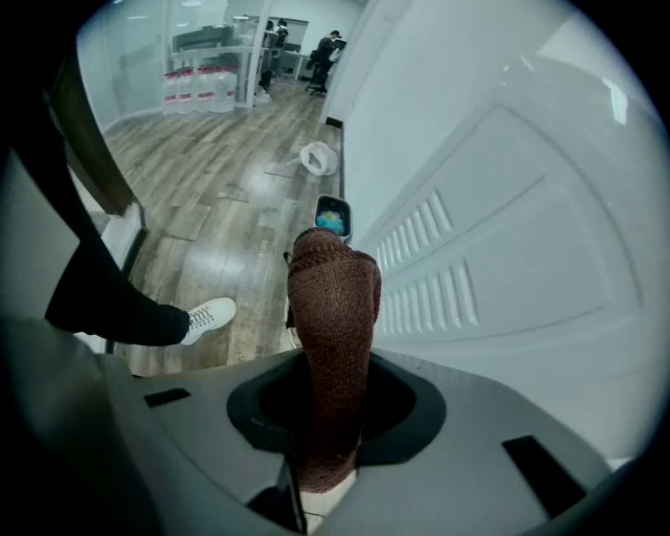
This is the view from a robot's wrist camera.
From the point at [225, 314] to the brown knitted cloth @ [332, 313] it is 25.3 inches.
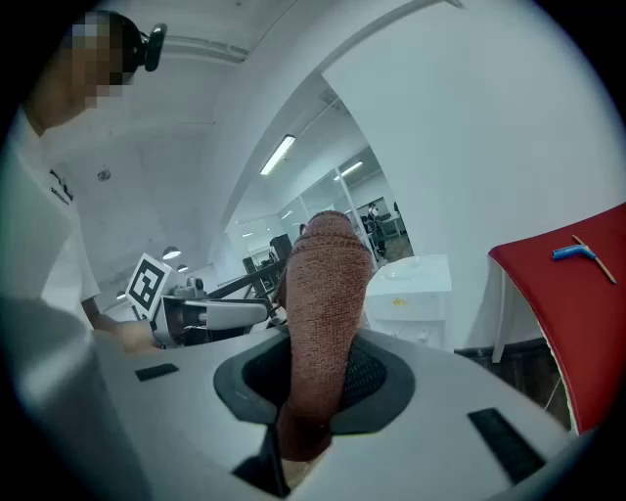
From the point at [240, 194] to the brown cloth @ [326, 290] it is 94.0 inches.
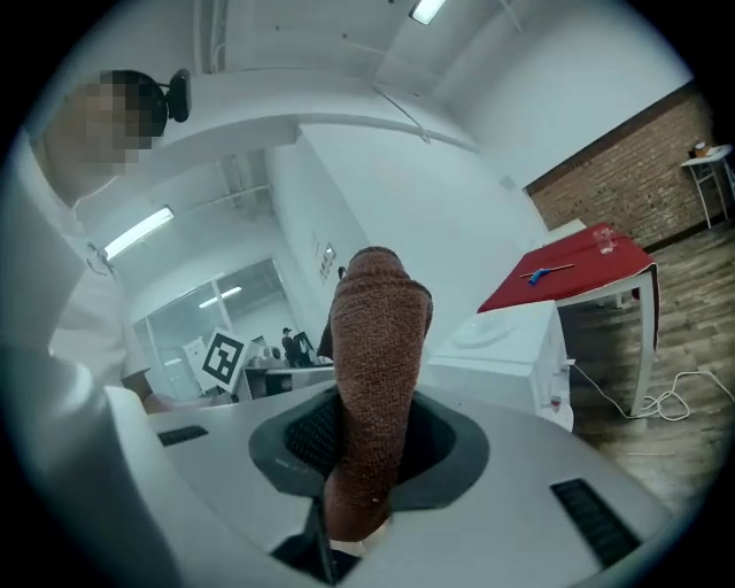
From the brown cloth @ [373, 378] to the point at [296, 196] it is 58.8 inches.
